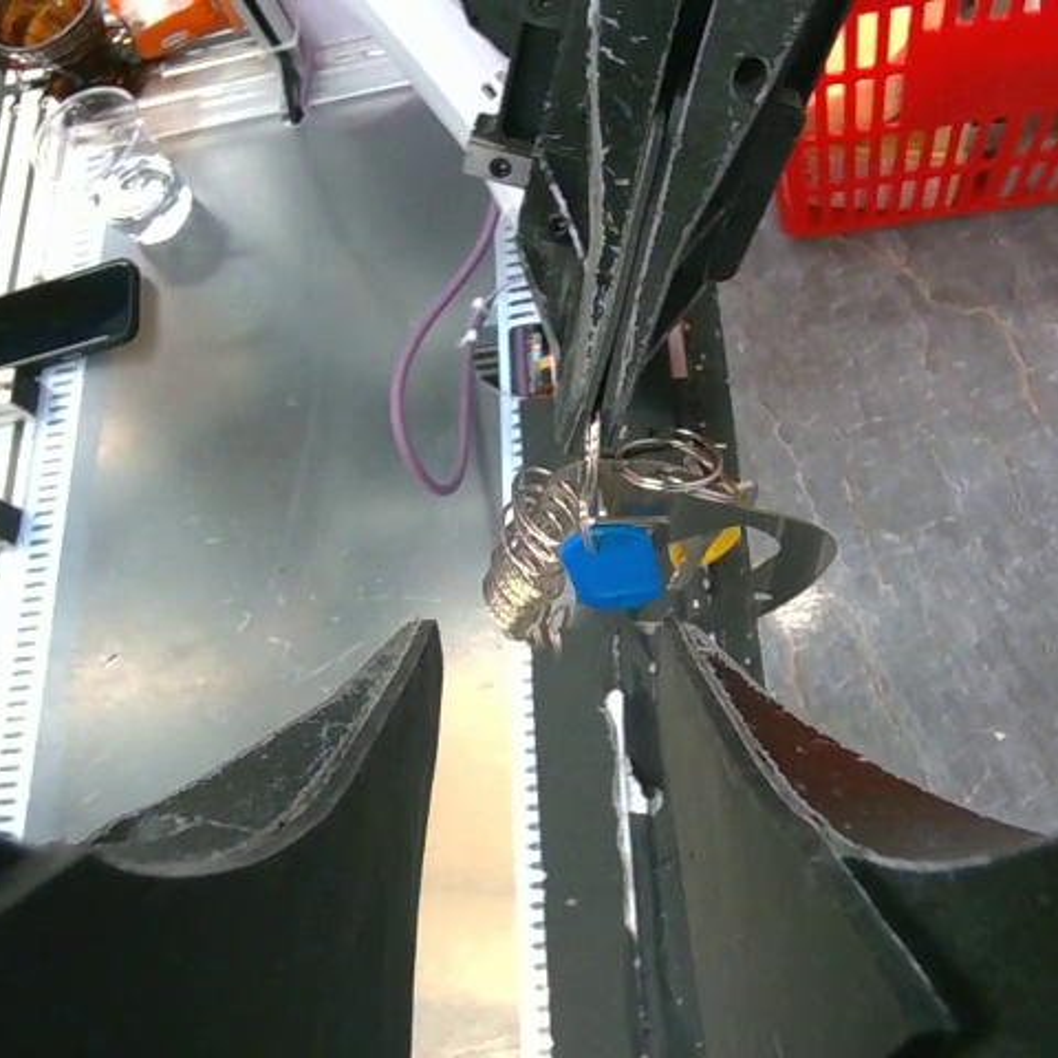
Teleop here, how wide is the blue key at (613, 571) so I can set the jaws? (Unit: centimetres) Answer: approx. 1.9 centimetres
